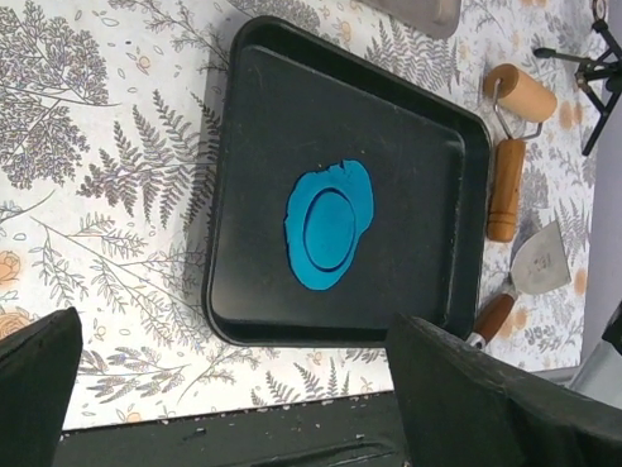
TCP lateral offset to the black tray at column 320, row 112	Right: 7 cm
